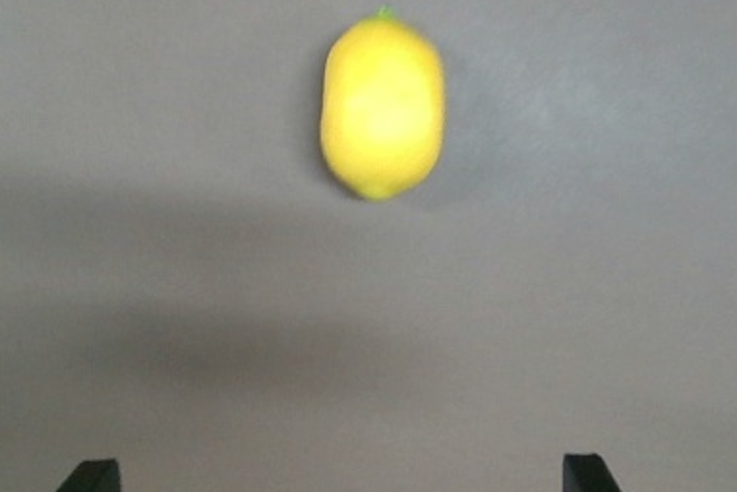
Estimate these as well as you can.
Quick check: width of the lemon? 0.054 m
how long is the lemon actually, not in the image 0.085 m
What's the depth to the lemon? 0.329 m
